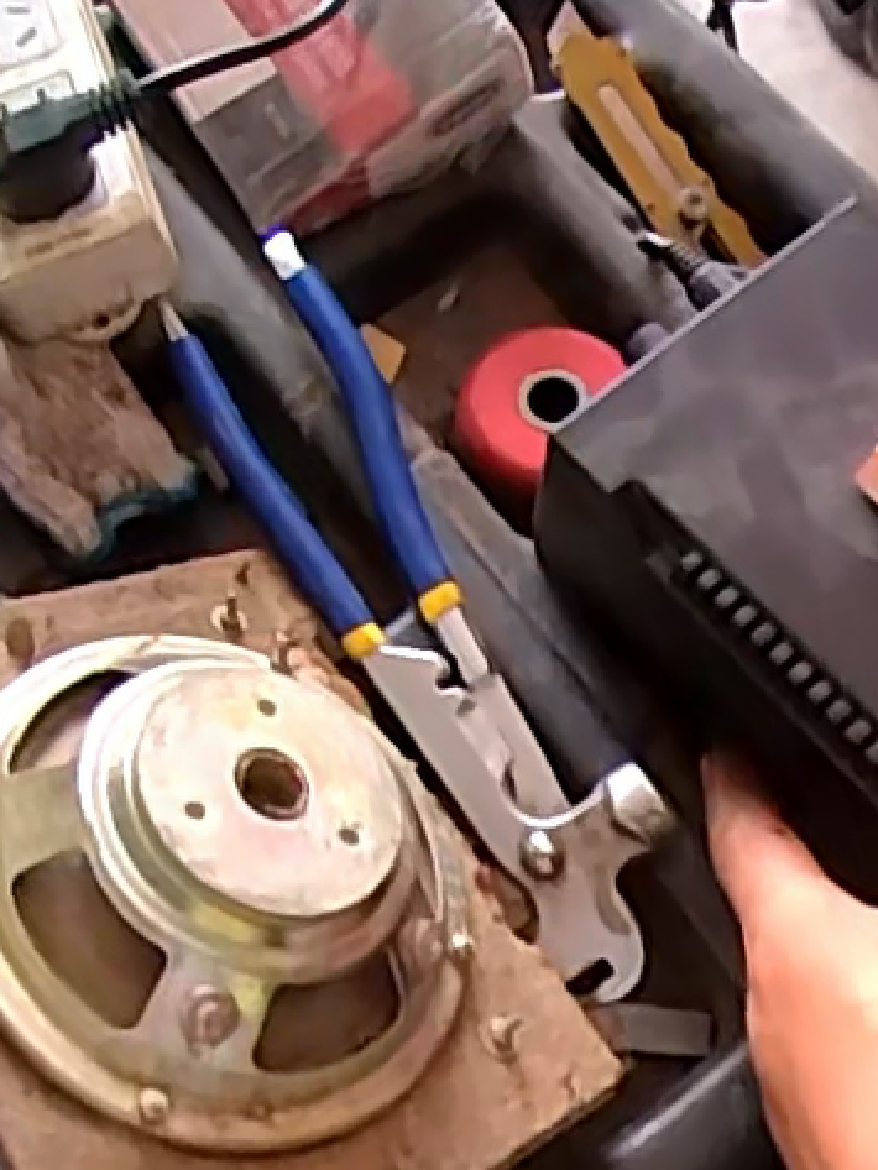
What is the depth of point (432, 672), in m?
0.390
